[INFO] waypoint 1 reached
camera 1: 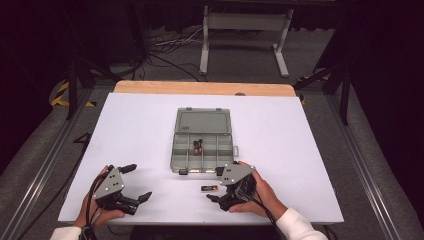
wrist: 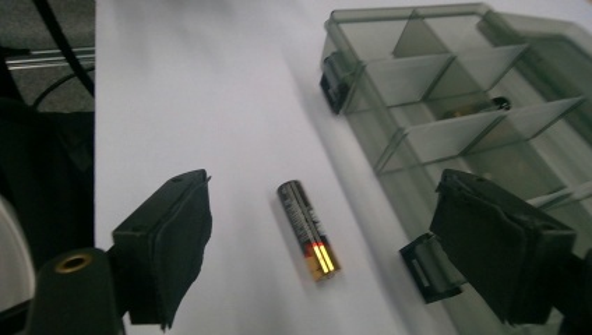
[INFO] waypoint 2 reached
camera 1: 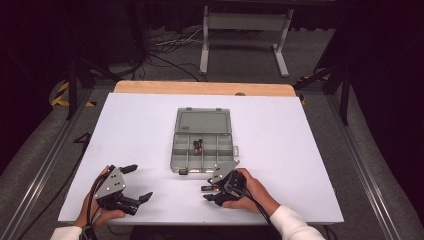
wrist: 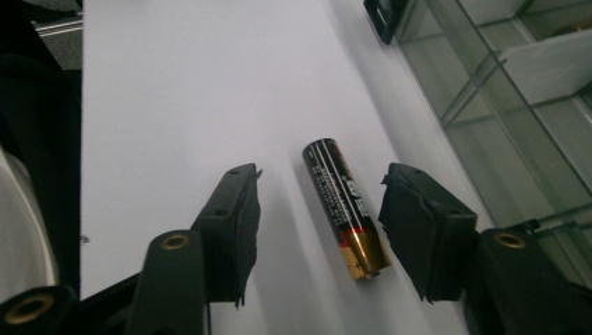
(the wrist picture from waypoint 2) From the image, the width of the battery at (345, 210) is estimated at 1.3 cm.
